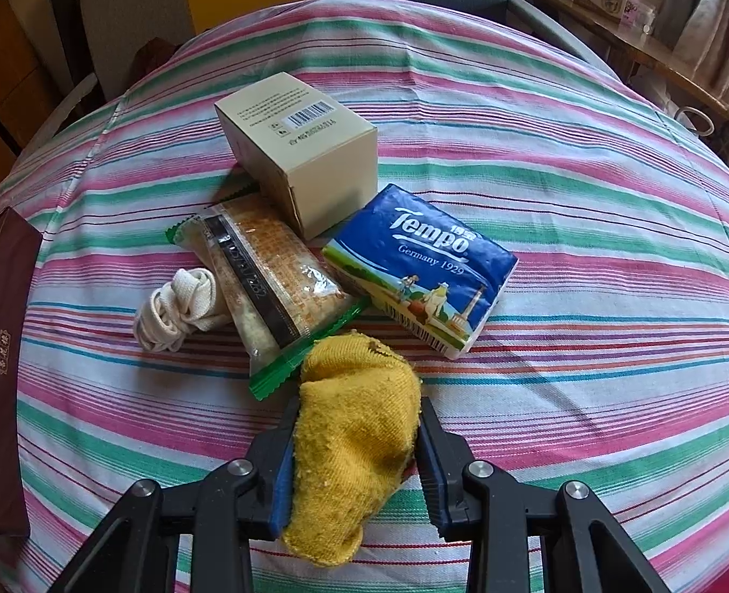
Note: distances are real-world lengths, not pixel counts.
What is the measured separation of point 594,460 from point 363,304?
135 millimetres

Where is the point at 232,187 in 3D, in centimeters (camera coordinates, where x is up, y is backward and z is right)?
(7.3, -19.7, -8.6)

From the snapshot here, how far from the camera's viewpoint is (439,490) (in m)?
0.07

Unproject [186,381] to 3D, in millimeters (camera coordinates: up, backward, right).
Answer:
(-41, -142, -88)

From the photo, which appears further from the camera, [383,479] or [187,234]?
[187,234]

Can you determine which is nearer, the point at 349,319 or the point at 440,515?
the point at 440,515

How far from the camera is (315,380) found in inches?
4.32

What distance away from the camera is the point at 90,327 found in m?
0.16

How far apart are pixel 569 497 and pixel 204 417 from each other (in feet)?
0.49

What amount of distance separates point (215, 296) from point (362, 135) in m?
0.10

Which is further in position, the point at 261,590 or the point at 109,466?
the point at 109,466

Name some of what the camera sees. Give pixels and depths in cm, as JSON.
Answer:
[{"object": "yellow sock", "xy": [356, 427], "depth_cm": 8.9}, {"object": "tissue pack", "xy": [420, 266], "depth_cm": 13.4}]

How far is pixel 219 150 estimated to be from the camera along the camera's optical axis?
215 millimetres

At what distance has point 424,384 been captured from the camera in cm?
13.7

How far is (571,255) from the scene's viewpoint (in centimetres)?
16.3

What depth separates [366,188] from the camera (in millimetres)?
169

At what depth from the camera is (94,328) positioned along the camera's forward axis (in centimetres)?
15.6
